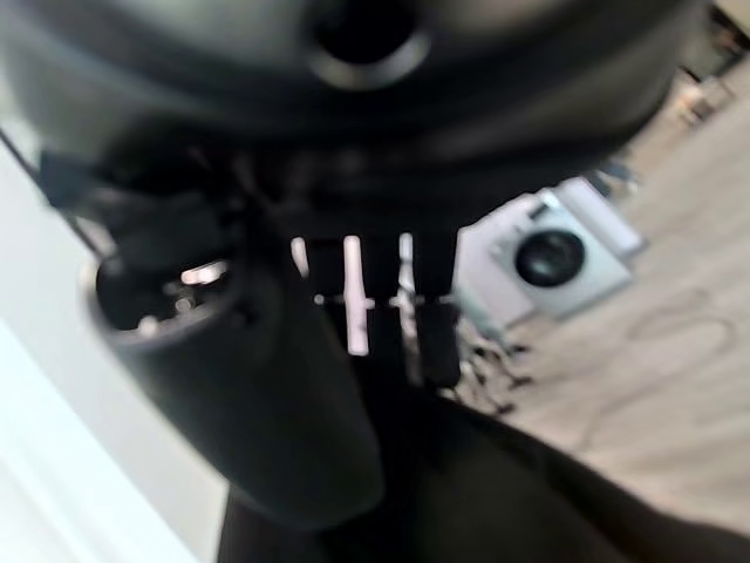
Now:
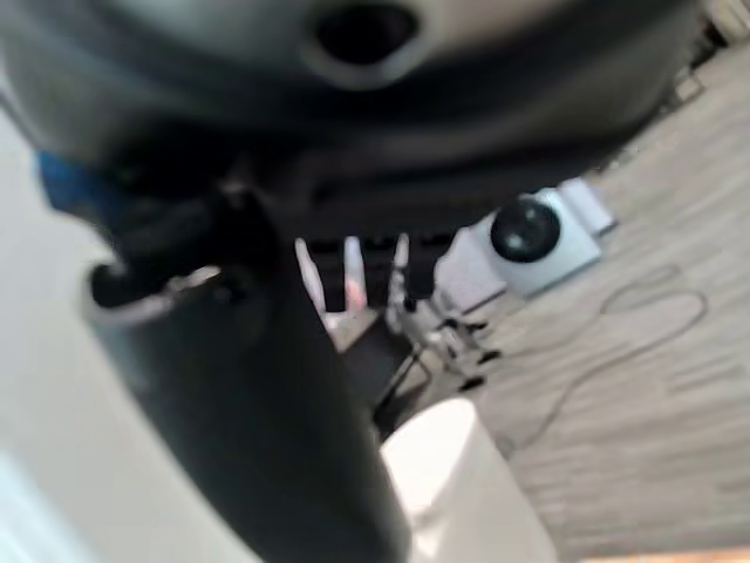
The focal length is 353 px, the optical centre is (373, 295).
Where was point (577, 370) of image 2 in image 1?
[606, 398]
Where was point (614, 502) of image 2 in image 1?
hidden
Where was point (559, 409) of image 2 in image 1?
[589, 437]
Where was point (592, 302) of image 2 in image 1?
[621, 326]
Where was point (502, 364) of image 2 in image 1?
[532, 390]
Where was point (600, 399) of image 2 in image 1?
[629, 429]
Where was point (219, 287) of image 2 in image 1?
on the gripper
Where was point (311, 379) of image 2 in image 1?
on the gripper
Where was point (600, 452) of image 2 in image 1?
[628, 484]
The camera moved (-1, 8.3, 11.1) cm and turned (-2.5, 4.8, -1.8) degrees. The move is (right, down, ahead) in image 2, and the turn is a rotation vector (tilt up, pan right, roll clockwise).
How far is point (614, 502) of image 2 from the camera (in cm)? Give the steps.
Same point in image 1: hidden, so can't triangulate
Estimated depth ≈ 91.1 cm
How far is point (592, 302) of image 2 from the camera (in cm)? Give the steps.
Same point in image 1: (621, 326)
Lens distortion: small
Without the rotation = (621, 326) rotated by (2.5, -4.8, 1.8) degrees = (578, 316)
Parallax in x = 578 − 592 = -14 px
Pixels from centre = 578 − 373 = 205 px
Depth = (focal length × move right − pixels from centre × move ahead) / parallax = (353 × (-1) − 205 × 11.1) / (-14) = (-353 − 2275.5) / (-14) = -2628.5 / (-14) = 187.8 cm
